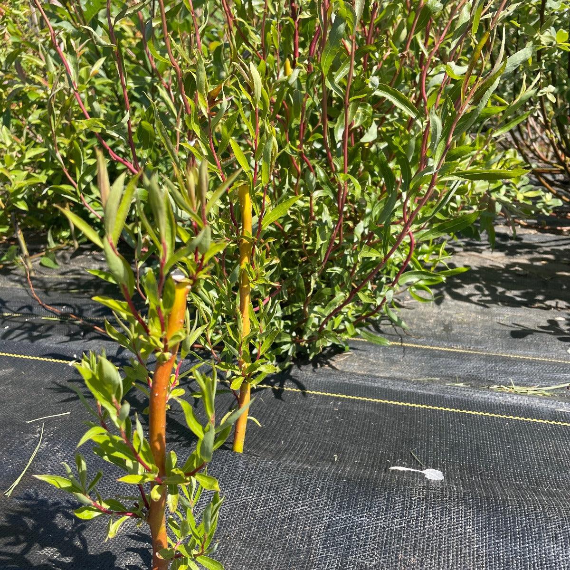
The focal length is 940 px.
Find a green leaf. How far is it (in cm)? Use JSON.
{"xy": [488, 174], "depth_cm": 79.8}
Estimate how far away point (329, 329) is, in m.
1.087
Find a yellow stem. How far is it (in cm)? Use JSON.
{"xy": [242, 309], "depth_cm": 87.9}
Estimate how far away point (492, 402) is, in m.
1.068
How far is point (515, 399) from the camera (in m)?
1.077
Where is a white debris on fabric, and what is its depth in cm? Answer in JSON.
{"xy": [425, 472], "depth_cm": 91.9}
